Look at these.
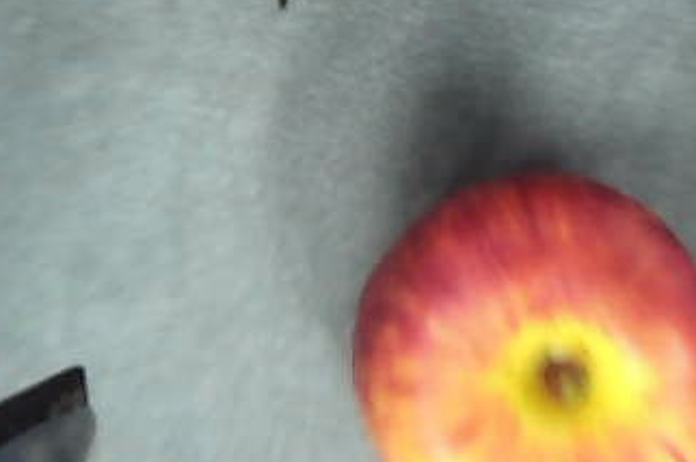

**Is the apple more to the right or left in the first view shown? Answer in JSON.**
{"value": "right"}

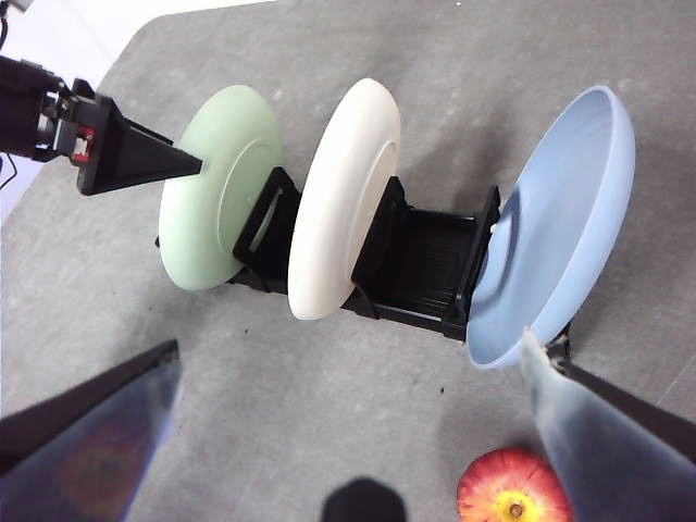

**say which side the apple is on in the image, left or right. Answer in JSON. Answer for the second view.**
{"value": "right"}

